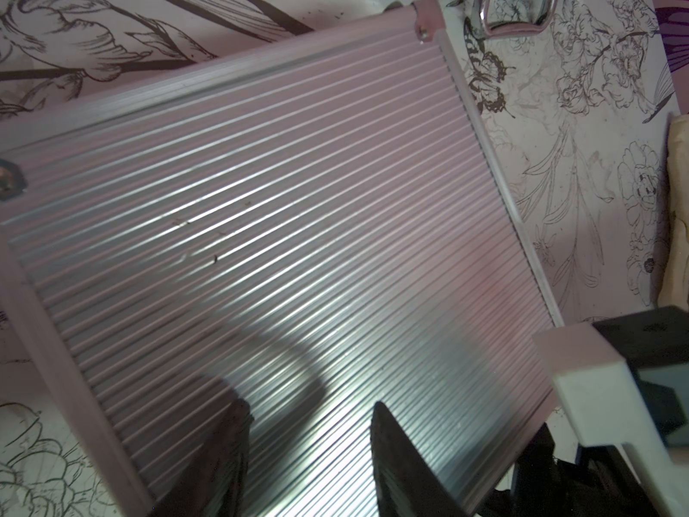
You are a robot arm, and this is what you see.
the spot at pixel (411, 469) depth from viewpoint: 7.0cm
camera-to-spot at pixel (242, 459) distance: 6.7cm
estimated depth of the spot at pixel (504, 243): 16.1cm
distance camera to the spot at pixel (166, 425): 8.0cm
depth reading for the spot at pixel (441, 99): 14.8cm
